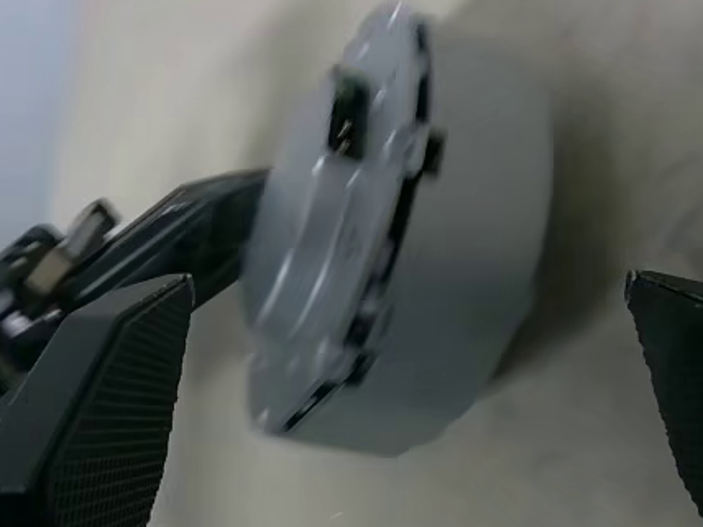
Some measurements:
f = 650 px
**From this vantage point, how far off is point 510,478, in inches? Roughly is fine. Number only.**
5

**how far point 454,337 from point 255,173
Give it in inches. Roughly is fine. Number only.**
4

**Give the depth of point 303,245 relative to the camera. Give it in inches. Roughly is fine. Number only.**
5

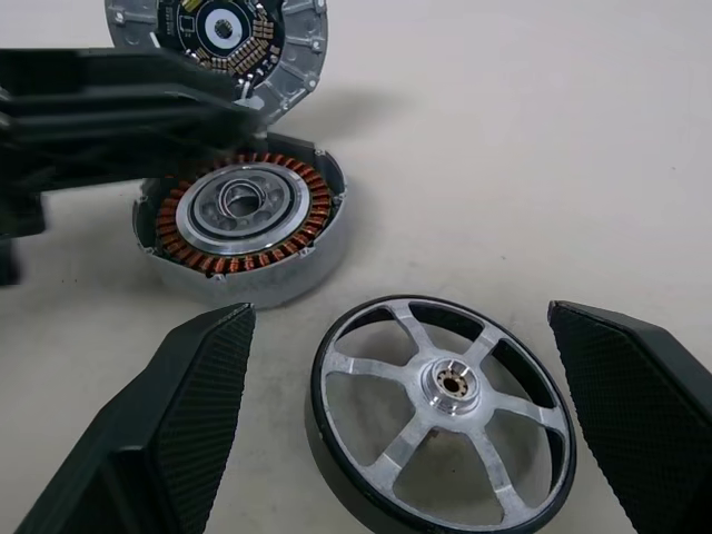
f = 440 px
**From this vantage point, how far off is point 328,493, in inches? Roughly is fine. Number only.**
6

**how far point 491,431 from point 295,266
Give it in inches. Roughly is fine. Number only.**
4

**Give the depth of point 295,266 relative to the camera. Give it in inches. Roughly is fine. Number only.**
7

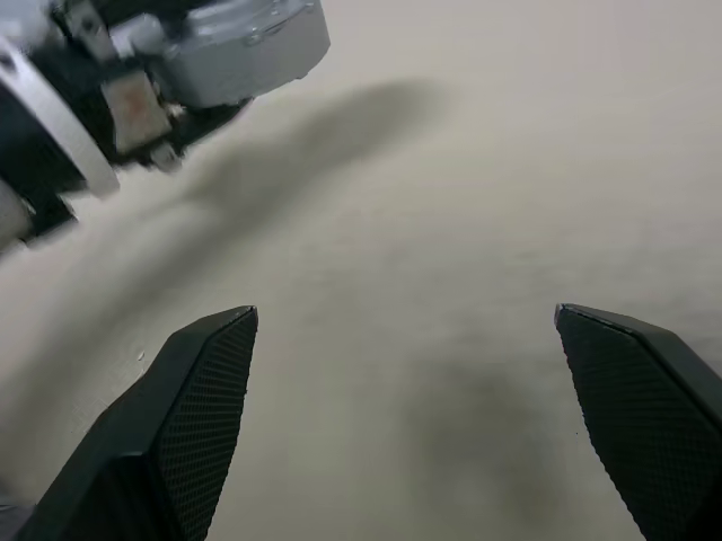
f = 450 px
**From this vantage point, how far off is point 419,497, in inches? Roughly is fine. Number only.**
5

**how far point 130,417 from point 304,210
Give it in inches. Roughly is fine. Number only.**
7

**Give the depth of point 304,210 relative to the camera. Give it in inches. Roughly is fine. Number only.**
9

